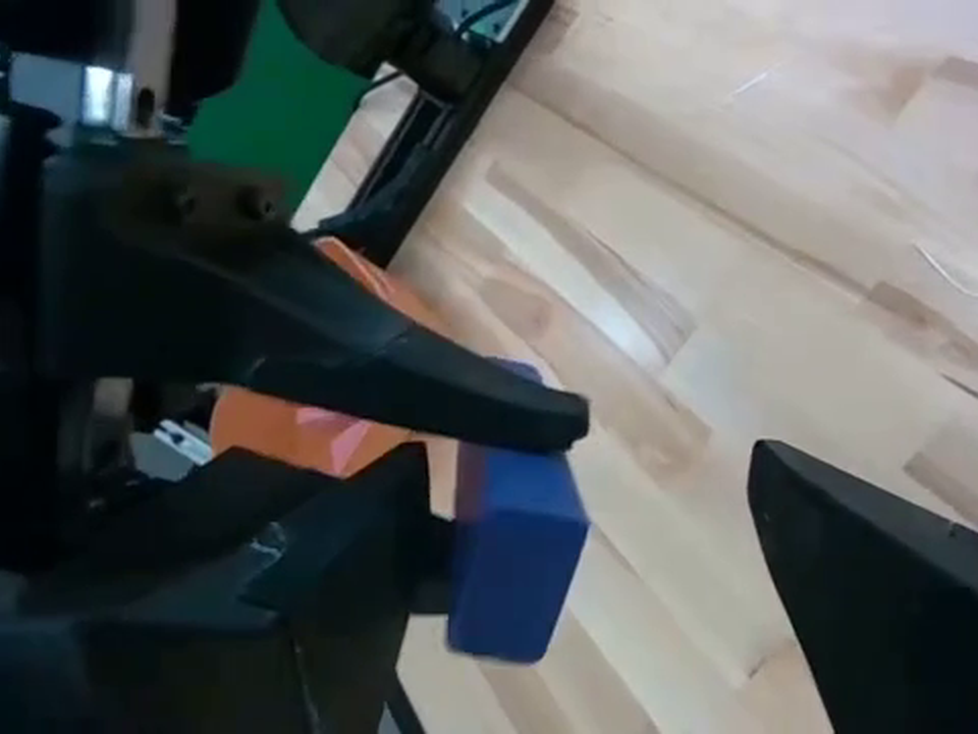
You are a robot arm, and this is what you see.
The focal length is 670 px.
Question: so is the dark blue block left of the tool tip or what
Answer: yes

